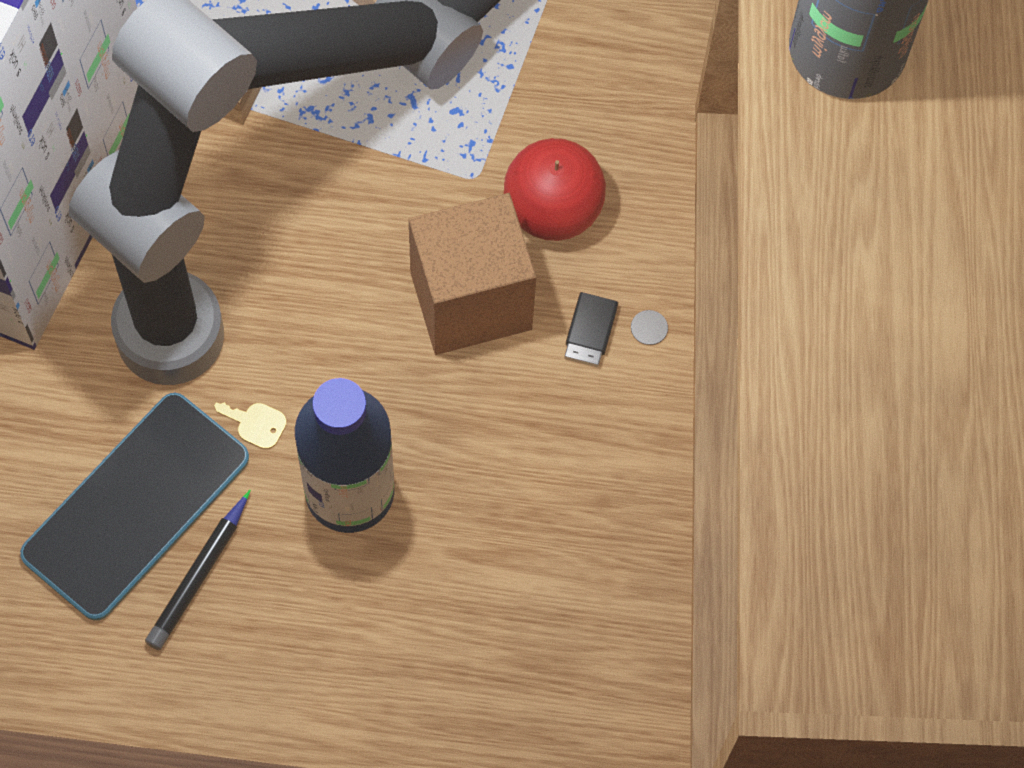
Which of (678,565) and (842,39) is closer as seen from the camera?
(842,39)

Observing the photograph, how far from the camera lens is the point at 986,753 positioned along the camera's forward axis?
126.4 cm

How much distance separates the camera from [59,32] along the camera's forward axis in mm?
1430

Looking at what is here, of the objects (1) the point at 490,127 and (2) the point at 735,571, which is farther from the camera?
(1) the point at 490,127

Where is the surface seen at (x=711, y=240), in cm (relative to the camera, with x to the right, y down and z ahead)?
(13.1, -9.4, 163.3)

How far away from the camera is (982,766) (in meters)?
1.293

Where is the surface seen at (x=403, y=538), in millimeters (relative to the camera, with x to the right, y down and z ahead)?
(-68, 97, 1569)

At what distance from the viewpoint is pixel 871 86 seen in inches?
53.45

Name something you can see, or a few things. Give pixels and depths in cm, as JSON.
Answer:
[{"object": "key", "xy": [256, 423], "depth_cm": 159.1}, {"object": "coin", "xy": [649, 327], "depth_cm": 162.1}]

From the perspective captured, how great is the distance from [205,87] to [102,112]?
259 mm

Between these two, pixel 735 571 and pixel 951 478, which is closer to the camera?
pixel 951 478

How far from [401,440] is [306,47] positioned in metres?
0.282

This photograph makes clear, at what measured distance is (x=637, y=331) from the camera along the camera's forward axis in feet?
5.316

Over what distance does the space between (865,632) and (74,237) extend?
608mm

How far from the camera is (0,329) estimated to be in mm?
1596

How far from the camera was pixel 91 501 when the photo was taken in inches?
61.58

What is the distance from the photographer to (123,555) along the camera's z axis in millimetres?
1552

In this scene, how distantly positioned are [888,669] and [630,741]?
30.1cm
